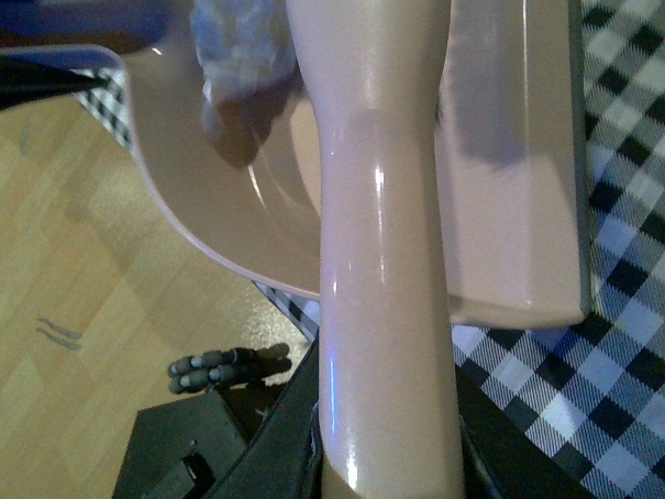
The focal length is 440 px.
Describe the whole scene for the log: A glossy pale pink handle runs down the middle of the view, close to the camera, with pink plastic containers behind it. They're over a checked cloth, and something crumpled in blue and white is at the upper left. Wood-look flooring shows on the left, with a black jointed robotic-looking part near the bottom.
Estimate the distance from the camera to pixel [583, 73]. Measure in cm. 15.9 cm
does pixel [201, 450] sit further than 100 cm away from the lens No
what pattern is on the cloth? Black and white checks
Depth reading at the point located at [384, 300], in cm? 7.2 cm
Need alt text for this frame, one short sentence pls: Wrist-camera view of a glossy pale pink handle in front of a matching pink container, with a checked cloth and the floor behind.
From the camera, how far is pixel [449, 412], in cm? 7.2 cm
